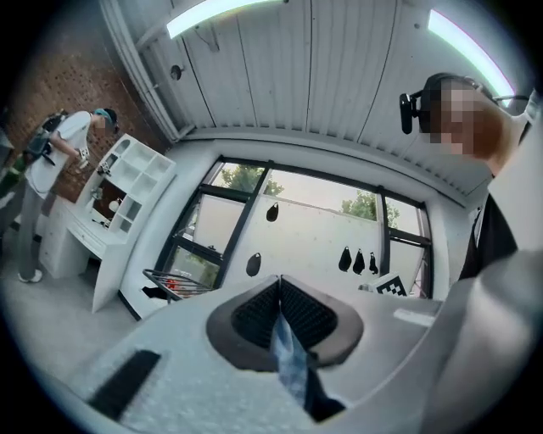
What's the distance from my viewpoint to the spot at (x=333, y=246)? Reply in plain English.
1.3 m from the camera.
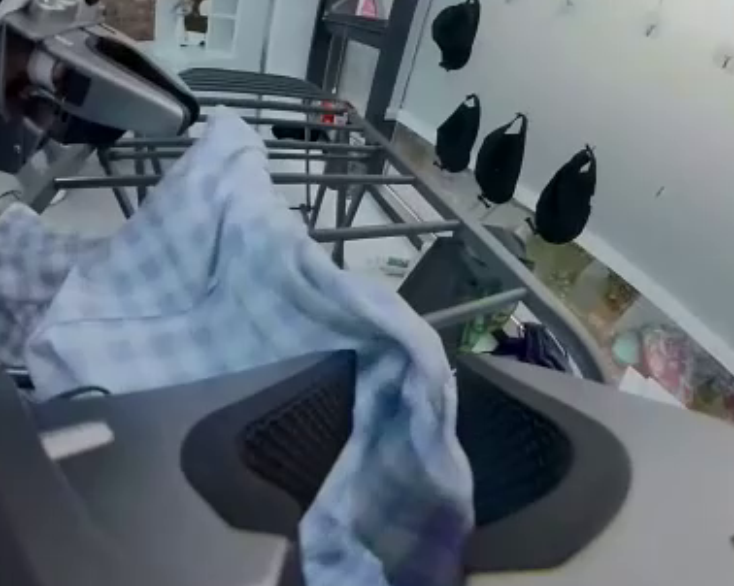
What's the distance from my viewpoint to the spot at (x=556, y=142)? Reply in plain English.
0.6 m from the camera.
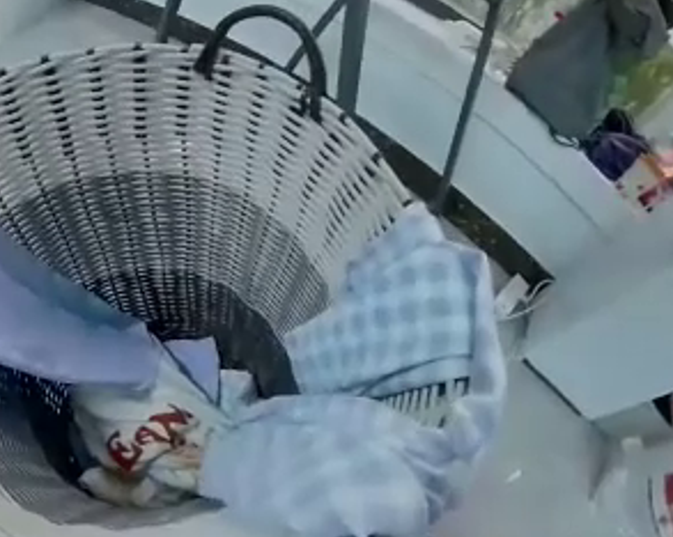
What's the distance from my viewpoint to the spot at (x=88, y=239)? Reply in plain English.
0.4 m from the camera.
